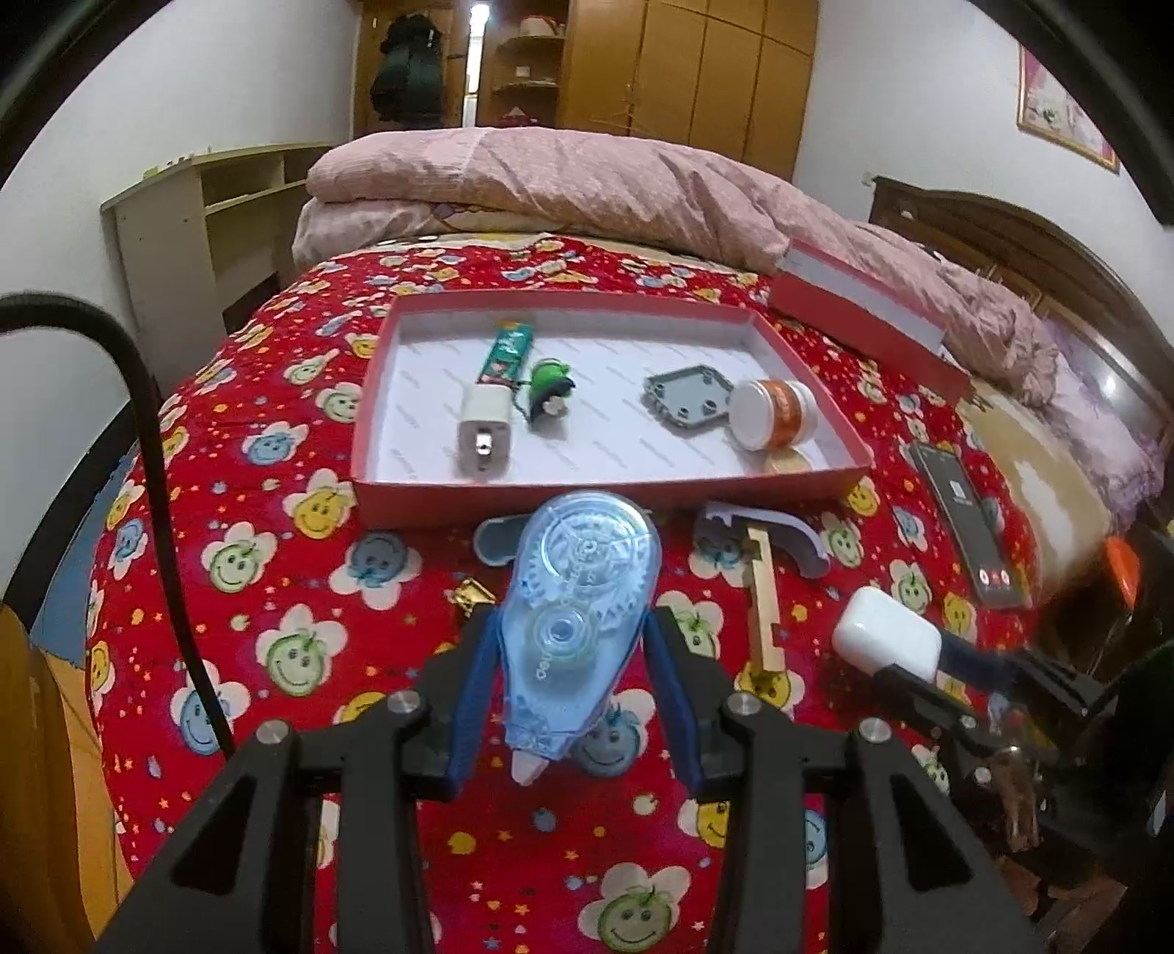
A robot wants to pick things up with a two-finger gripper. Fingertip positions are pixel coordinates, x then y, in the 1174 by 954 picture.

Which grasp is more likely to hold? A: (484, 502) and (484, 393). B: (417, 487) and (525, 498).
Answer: A

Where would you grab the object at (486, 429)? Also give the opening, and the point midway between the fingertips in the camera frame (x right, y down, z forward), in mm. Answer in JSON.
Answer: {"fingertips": [[439, 439], [530, 443]], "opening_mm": 47, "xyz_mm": [-42, -31, 224]}

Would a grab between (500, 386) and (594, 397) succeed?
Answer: Yes

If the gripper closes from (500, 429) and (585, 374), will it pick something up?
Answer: No

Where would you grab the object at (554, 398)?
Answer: [[508, 390], [588, 407]]

